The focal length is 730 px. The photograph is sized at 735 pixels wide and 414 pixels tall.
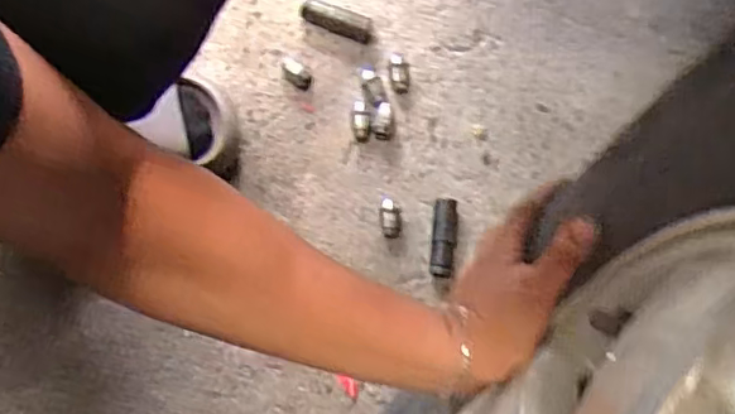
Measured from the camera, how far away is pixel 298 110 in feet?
2.543

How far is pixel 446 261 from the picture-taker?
73.4 cm

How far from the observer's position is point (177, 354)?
72.8 centimetres

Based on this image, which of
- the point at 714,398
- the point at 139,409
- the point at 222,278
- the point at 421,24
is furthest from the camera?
the point at 421,24

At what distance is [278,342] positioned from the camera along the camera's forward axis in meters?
0.425

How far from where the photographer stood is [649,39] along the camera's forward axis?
78.1 centimetres

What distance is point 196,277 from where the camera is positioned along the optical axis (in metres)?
0.401

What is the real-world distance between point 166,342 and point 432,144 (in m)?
0.339

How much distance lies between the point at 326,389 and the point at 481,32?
0.409 meters

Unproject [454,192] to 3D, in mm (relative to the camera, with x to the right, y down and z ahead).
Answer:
(90, -15, 759)

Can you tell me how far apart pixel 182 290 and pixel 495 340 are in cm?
18.7

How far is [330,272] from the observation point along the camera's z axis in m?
0.429

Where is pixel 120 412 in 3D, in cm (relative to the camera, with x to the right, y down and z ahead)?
(-24.3, 20.2, 71.9)

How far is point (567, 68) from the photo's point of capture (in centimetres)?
77.7

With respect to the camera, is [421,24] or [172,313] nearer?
[172,313]

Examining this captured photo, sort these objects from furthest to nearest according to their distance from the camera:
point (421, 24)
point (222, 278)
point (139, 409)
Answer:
point (421, 24)
point (139, 409)
point (222, 278)

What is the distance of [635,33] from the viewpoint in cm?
78.5

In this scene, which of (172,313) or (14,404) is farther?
(14,404)

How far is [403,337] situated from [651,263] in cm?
14.8

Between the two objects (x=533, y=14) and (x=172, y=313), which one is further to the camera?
(x=533, y=14)

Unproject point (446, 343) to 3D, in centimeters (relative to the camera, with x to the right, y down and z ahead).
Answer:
(4.7, 8.2, 43.6)

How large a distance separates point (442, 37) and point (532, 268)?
0.403 m

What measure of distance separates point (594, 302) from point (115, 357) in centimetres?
50.7
